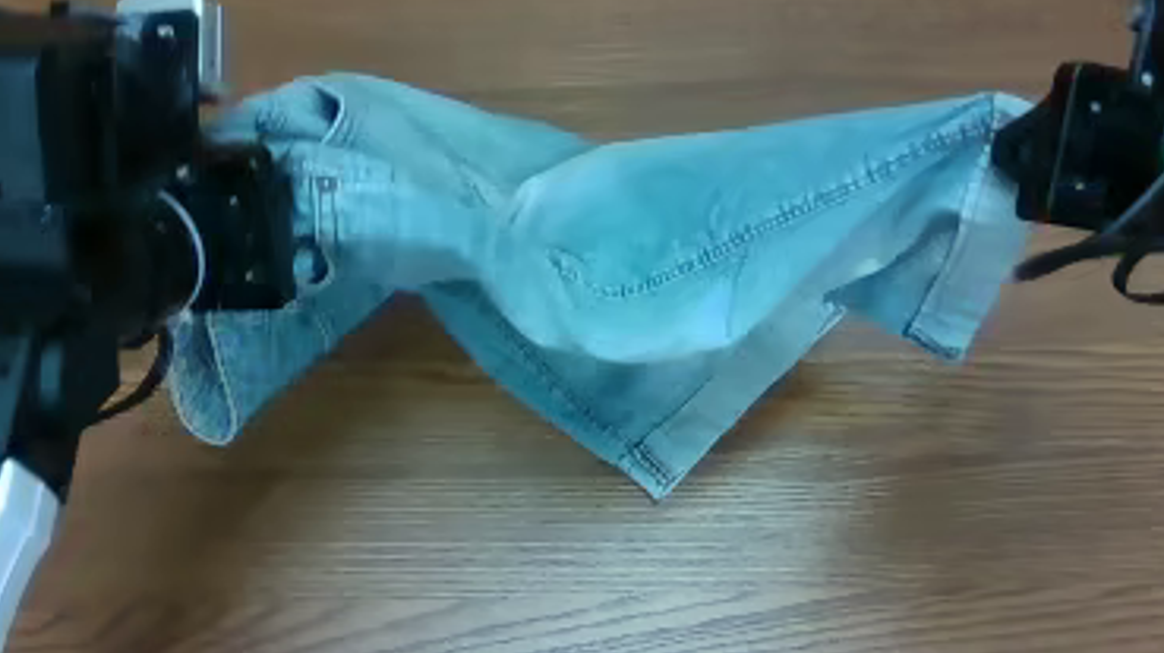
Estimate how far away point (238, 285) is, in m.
0.609
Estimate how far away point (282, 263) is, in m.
0.602
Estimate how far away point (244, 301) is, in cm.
61.1
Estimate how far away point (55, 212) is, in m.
0.483
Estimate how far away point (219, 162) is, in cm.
59.1
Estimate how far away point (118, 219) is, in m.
0.550
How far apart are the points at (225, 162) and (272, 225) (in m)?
0.032
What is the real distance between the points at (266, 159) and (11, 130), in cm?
13.6
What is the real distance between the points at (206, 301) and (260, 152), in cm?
6.9
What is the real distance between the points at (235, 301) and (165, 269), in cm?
5.5
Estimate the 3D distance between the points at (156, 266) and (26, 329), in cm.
11.5
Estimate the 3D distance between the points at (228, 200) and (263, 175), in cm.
1.9
